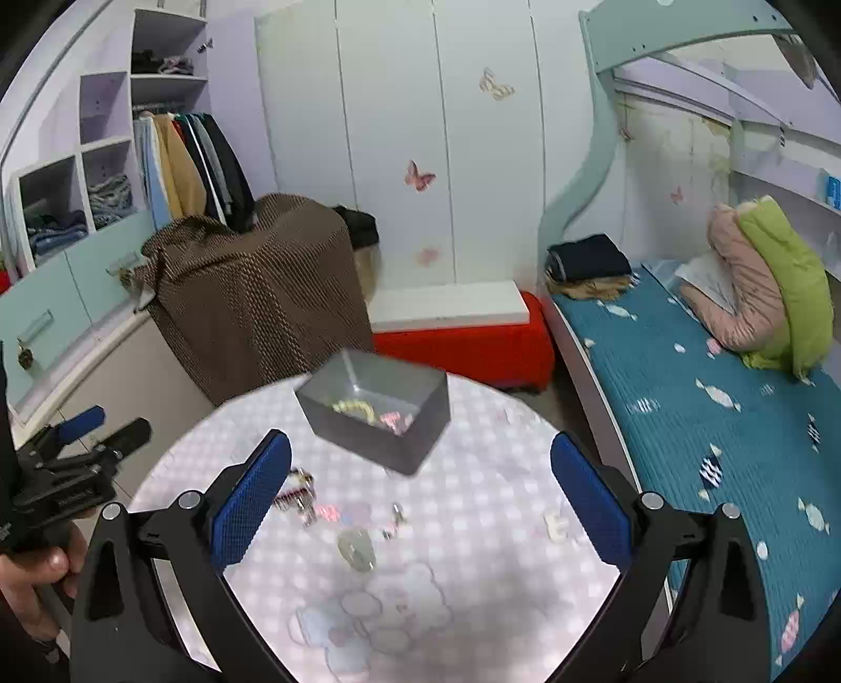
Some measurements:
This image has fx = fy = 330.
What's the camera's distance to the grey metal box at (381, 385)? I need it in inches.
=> 15.7 inches
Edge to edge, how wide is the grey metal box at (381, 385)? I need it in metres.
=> 0.112 metres
